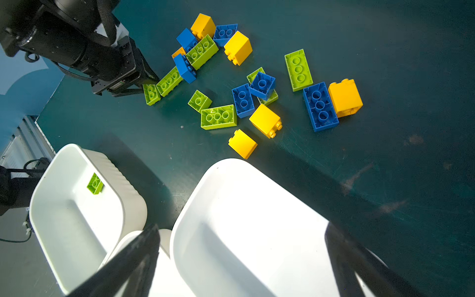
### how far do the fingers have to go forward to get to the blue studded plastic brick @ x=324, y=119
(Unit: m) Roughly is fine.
0.17

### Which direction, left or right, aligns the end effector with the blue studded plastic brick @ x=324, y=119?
right

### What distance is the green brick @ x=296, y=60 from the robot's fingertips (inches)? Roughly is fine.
11

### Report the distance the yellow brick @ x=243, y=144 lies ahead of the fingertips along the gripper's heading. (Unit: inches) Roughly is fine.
7

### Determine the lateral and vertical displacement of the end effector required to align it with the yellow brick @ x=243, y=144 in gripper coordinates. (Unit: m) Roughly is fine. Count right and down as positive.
[0.01, 0.05]

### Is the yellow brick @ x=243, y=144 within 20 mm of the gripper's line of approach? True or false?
False

